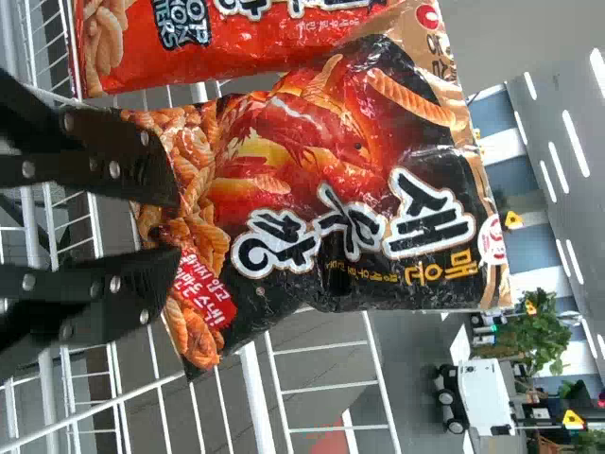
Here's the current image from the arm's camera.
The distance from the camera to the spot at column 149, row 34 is 9 in.
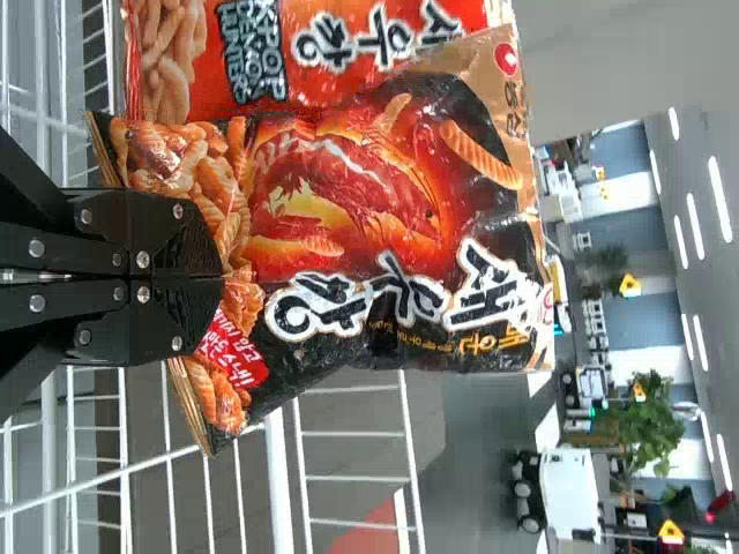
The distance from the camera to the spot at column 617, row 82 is 59 in.
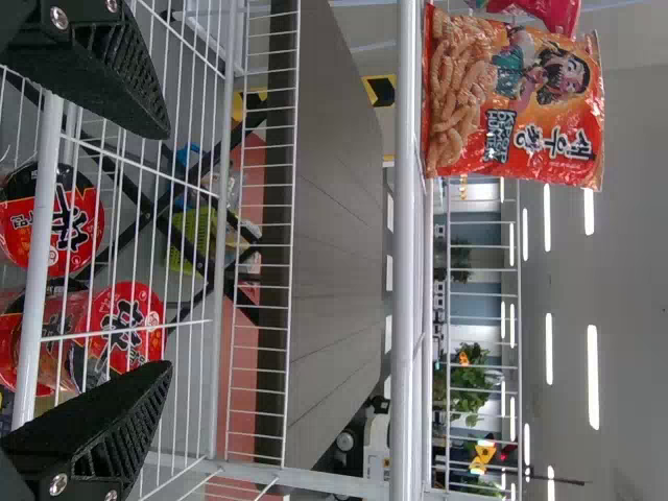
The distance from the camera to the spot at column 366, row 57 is 64 in.
